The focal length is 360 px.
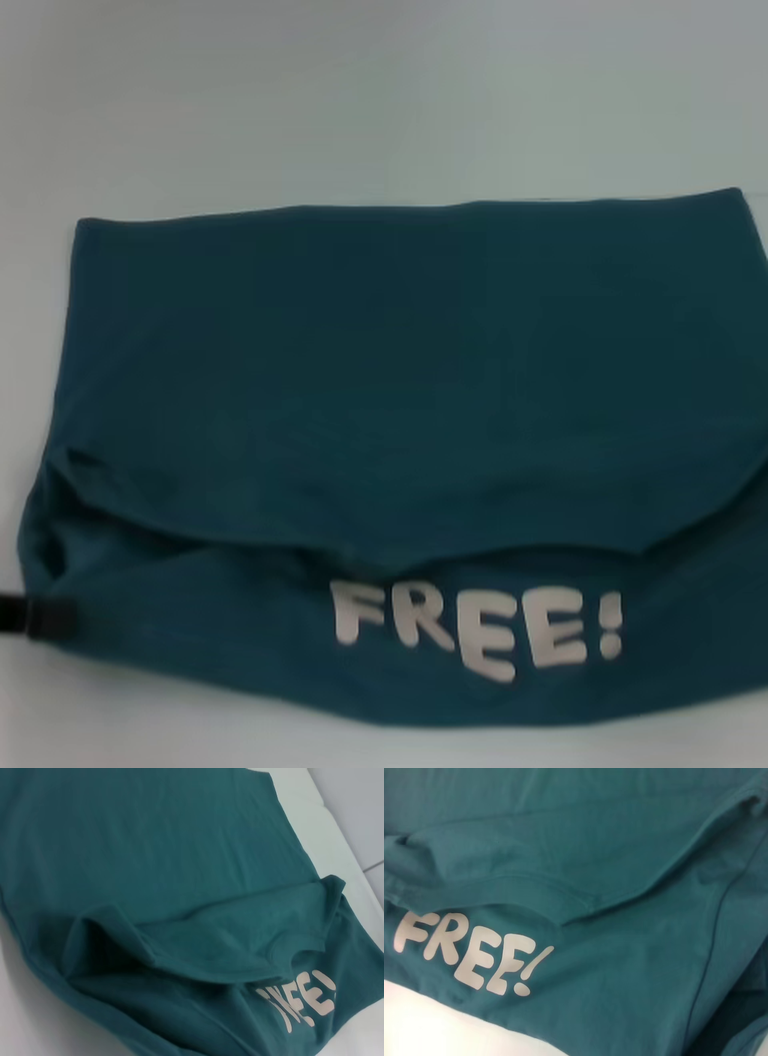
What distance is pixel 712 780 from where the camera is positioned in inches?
10.12

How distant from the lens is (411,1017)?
37.7 cm

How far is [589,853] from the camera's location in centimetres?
29.4

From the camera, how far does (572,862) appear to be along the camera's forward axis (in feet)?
0.979

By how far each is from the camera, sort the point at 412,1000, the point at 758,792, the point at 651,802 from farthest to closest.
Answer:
the point at 412,1000
the point at 651,802
the point at 758,792

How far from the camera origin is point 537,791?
0.328 meters

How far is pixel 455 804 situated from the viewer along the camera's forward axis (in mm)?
381

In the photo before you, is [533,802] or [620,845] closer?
[620,845]

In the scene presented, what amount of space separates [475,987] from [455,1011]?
0.060m

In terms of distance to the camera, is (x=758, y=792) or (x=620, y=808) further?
(x=620, y=808)

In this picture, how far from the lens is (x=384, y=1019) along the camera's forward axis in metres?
0.401

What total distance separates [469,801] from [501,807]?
0.151 ft

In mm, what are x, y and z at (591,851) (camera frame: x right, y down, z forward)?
(10, -50, 294)

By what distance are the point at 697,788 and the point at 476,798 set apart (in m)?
0.218

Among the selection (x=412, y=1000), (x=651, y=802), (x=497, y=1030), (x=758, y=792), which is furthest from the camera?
(x=412, y=1000)

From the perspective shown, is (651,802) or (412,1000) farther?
(412,1000)

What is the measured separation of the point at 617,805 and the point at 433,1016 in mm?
265

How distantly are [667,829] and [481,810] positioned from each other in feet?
0.609

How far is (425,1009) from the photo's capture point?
36.8cm

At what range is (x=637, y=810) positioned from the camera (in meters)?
0.281

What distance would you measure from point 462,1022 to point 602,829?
0.215 m

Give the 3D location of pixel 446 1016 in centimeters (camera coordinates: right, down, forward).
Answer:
(-12.7, 9.9, 35.1)

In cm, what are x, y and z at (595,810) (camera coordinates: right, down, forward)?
(1.2, -8.3, 29.5)
